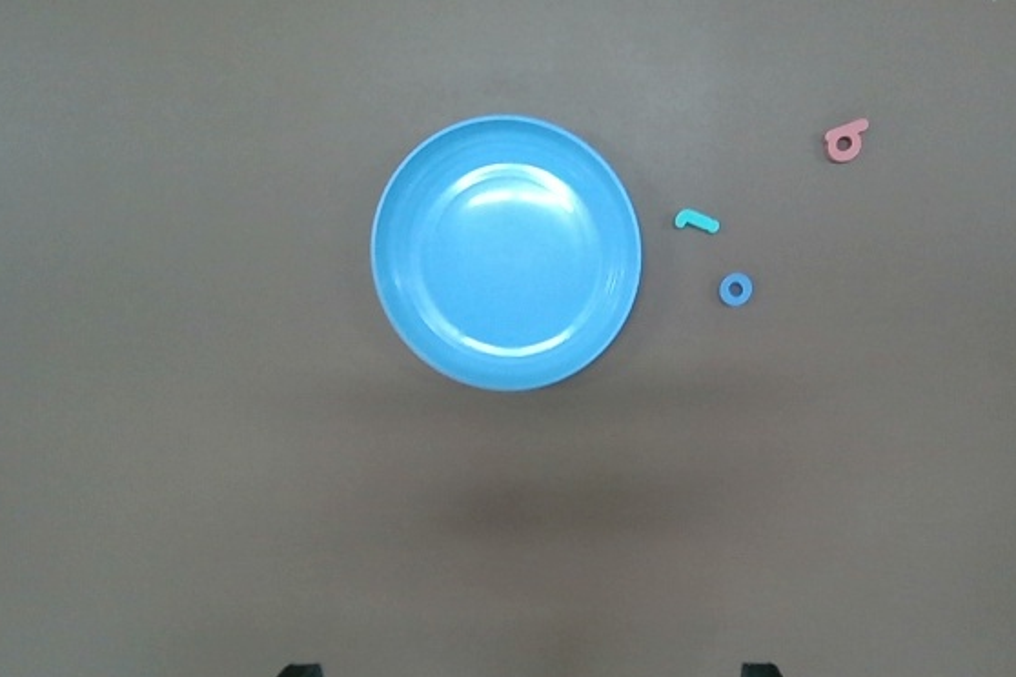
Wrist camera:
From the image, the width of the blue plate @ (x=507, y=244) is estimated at 19.6 cm.
